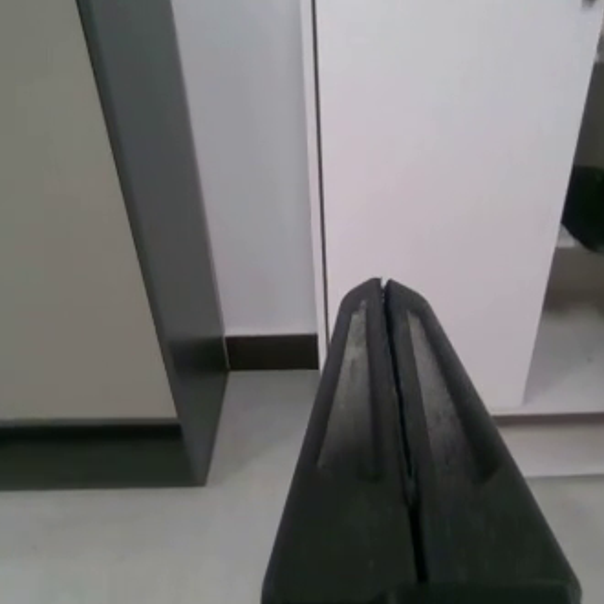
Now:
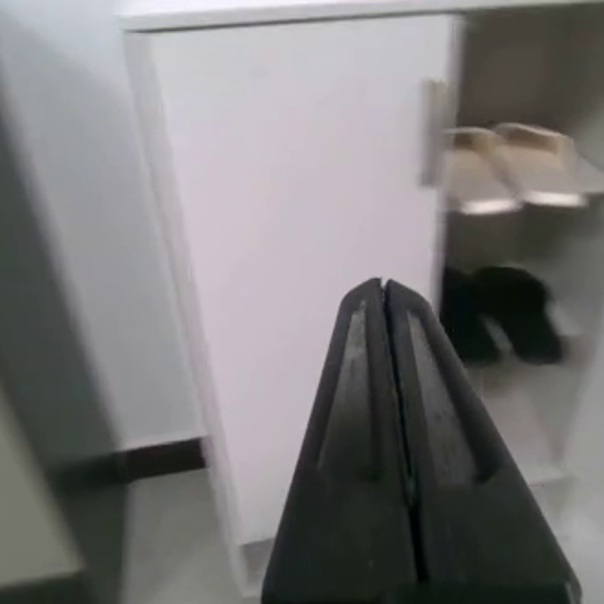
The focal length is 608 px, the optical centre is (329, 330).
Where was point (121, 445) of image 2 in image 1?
[227, 330]
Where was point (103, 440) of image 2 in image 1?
[214, 322]
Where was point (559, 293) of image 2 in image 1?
out of view
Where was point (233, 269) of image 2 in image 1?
[370, 88]
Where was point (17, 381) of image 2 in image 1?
[147, 202]
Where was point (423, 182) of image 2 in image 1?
[586, 2]
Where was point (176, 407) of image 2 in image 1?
[283, 301]
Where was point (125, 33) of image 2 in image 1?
out of view
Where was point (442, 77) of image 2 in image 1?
out of view
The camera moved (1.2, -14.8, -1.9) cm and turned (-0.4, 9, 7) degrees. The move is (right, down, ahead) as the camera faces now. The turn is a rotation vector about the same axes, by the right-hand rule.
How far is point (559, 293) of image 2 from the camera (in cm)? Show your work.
In image 1: out of view, so can't triangulate
Estimated depth ≈ 74.5 cm
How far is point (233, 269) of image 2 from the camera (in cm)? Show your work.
In image 1: (370, 88)
Lens distortion: small
With the camera's turn undone = (370, 88) rotated by (0.4, -9, -7) degrees = (244, 84)
Parallax in y = 84 - 269 = -185 px
Pixels from centre = 84 - 330 = -246 px
Depth = (focal length × move down - pixels from centre × move ahead) / parallax = (608 × (-14.8) - (-246) × (-1.9)) / (-185) = (-8998.4 - 467.4) / (-185) = -9465.8 / (-185) = 51.2 cm
